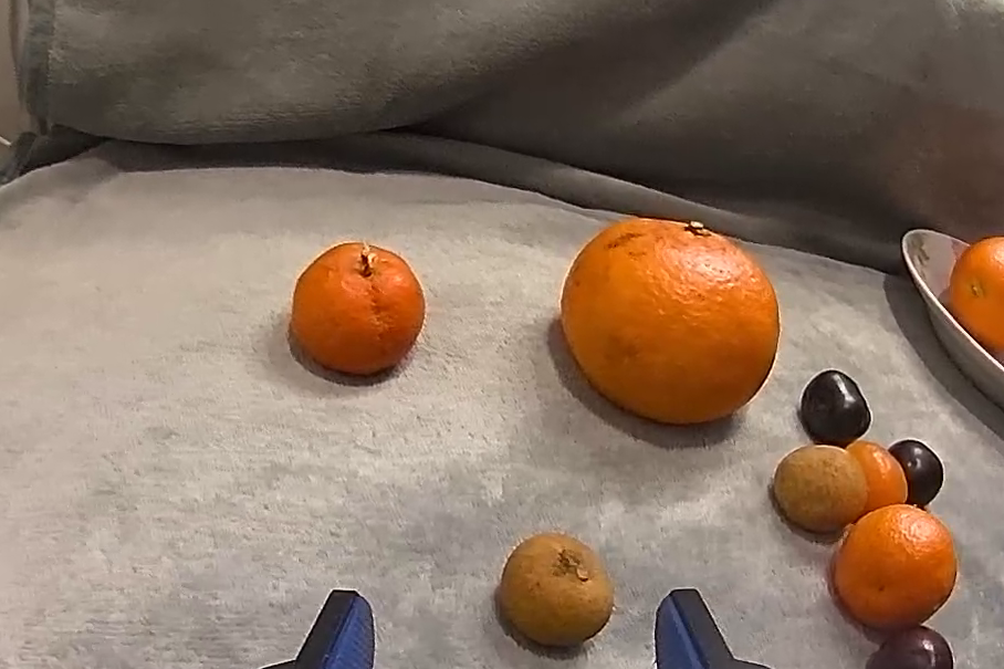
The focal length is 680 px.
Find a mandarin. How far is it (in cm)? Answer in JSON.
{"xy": [358, 307], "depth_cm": 19.3}
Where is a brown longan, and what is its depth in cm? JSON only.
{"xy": [557, 589], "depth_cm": 14.7}
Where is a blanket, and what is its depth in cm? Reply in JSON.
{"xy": [87, 493], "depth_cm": 15.0}
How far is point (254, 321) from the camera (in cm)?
21.0
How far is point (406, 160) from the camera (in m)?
0.30
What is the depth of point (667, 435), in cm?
21.6
